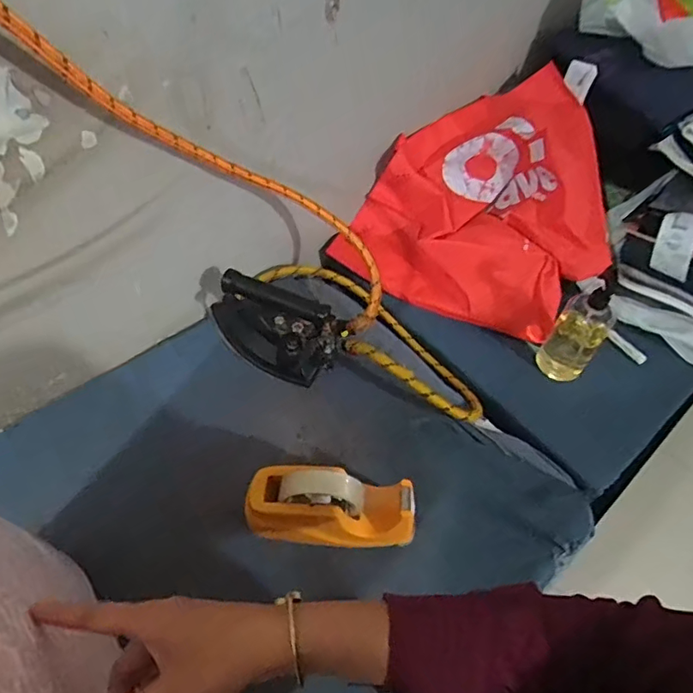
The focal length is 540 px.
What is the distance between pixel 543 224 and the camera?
36.94 inches

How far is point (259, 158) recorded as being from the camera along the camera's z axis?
2.347 ft

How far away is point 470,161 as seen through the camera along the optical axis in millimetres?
945

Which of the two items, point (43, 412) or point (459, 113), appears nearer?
point (43, 412)

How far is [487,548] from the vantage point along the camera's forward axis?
2.191ft

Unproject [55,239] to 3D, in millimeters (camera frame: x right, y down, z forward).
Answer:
(-318, -117, 591)

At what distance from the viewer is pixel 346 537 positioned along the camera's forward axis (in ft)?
2.08

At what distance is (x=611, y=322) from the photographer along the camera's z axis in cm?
92.7

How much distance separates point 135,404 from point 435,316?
505 millimetres

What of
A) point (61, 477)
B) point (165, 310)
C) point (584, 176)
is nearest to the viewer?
point (61, 477)

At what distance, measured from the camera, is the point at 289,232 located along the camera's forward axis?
876 mm

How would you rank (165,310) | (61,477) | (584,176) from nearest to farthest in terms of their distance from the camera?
(61,477), (165,310), (584,176)

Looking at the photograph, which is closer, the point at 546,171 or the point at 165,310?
the point at 165,310

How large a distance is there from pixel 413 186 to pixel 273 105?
0.33 metres

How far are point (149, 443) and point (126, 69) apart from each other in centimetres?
46.1

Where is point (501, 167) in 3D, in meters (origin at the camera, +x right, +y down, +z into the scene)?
(0.278, -0.322, 0.973)

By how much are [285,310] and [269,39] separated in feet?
1.12

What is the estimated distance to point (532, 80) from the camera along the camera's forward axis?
0.97 metres

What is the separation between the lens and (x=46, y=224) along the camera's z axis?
57.1cm

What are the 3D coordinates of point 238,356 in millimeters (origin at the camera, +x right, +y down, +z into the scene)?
(-159, 15, 797)

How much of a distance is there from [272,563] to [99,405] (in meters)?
0.33

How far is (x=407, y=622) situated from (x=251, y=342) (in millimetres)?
532

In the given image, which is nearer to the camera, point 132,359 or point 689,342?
point 132,359
